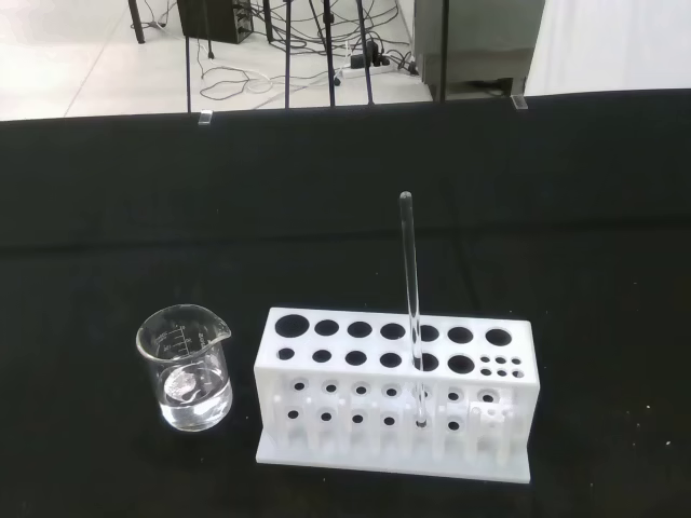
Q1. When you look at this photo, can you tell me which of the two, the rack at (395, 401) or pixel (236, 195), is positioned farther away from the camera that took it? It may not be in the frame, in which case answer "absent".
A1. Pixel (236, 195) is more distant.

